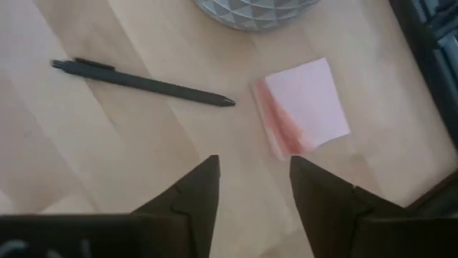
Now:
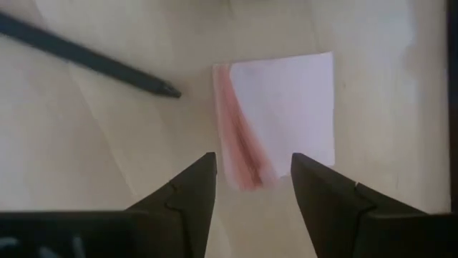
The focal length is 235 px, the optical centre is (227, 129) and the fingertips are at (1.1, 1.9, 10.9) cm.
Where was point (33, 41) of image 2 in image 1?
[137, 86]
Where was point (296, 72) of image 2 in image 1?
[306, 74]
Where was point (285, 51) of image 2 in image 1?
[296, 62]
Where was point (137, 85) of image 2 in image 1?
[208, 102]
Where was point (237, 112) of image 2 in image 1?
[274, 107]
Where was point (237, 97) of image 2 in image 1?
[273, 96]
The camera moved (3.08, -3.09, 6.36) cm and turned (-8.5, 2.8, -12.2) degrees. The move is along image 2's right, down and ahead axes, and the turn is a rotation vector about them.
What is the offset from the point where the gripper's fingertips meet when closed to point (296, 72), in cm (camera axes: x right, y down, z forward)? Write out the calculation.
Match in image 1: (306, 74)
Lens distortion: small
Corrected for the turn = (306, 74) rotated by (8.5, -2.8, 12.2) degrees = (310, 55)
Parallax in y = 55 - 72 = -17 px
Pixels from centre = 55 - 129 = -74 px
Depth = (focal length * move down - pixels from centre * move ahead) / parallax = (235 * (-3.09) - (-74) * 6.36) / (-17) = (-726.15 - (-470.64)) / (-17) = -255.51 / (-17) = 15.0 cm
Right of the camera = (x - centre x) * depth / focal length = (296 - 227) * 15.0 / 235 = 4.4 cm
Down from the camera = (y - centre y) * depth / focal length = (72 - 129) * 15.0 / 235 = -3.6 cm
From the fingertips = (right, down, depth) - fingertips = (4.4, -3.6, 15.0) - (1.1, 1.9, 10.9) = (3.3, -5.5, 4.1) cm
Between the fingers? no
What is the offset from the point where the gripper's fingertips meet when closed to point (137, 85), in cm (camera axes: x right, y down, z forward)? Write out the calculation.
Match in image 1: (208, 102)
Lens distortion: small
Corrected for the turn = (208, 102) rotated by (8.5, -2.8, 12.2) degrees = (206, 61)
Parallax in x = 206 - 137 = 69 px
Pixels from centre = 206 - 227 = -21 px
Depth = (focal length * move right - pixels from centre * move ahead) / parallax = (235 * 3.08 - (-21) * 6.36) / 69 = (723.8 - (-133.56)) / 69 = 857.36 / 69 = 12.4 cm
Right of the camera = (x - centre x) * depth / focal length = (137 - 227) * 12.4 / 235 = -4.7 cm
Down from the camera = (y - centre y) * depth / focal length = (85 - 129) * 12.4 / 235 = -2.3 cm
From the fingertips = (right, down, depth) - fingertips = (-4.7, -2.3, 12.4) - (1.1, 1.9, 10.9) = (-5.8, -4.2, 1.5) cm
Between the fingers? no
